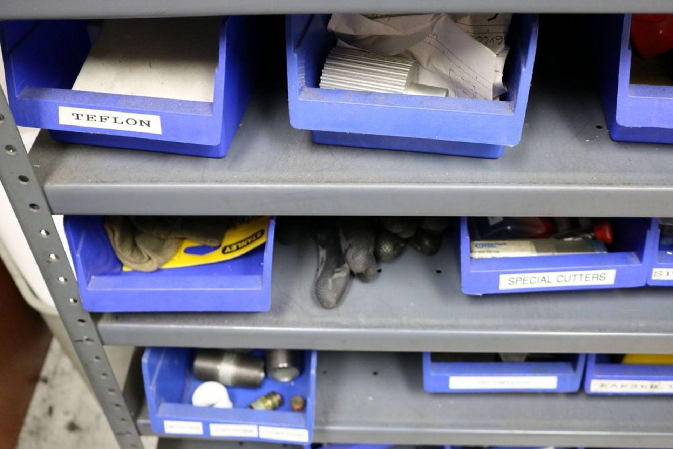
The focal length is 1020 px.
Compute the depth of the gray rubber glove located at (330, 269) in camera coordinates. 42.1 inches.
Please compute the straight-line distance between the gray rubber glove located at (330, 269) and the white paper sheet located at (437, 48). 10.8 inches.
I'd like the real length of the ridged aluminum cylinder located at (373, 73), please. 4.5 inches.
